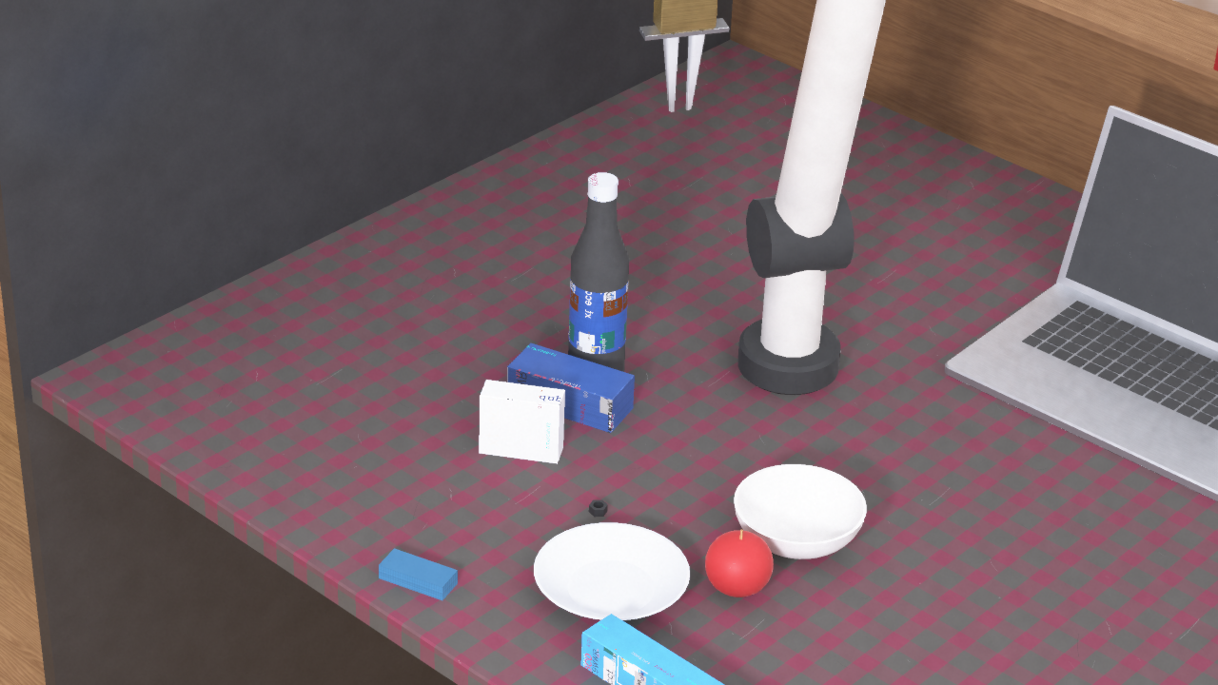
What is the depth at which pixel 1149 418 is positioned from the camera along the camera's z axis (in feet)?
8.854

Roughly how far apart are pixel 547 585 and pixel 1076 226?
32.14 inches

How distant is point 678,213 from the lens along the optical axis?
3.035 metres

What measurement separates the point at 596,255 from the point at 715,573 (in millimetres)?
395

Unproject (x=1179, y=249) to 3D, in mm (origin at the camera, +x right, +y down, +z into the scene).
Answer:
(615, -100, 2816)

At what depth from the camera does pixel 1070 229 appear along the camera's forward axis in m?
3.034

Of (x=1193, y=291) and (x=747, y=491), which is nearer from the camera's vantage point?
(x=747, y=491)

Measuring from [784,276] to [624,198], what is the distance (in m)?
0.426

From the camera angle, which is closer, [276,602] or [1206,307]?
[1206,307]

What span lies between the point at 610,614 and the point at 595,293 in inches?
16.85

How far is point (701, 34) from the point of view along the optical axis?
298.6cm

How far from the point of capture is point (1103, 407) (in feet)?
8.897

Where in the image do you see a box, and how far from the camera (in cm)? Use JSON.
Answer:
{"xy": [581, 383], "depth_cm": 266.2}

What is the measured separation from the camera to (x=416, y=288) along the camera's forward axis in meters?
2.881

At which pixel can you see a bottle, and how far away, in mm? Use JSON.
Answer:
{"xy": [599, 281], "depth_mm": 2664}

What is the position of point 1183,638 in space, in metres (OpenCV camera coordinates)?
(0.532, 0.275, 2.423)

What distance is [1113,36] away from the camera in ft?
9.814

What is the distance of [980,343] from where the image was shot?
110.41 inches

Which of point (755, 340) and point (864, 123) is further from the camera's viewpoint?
point (864, 123)
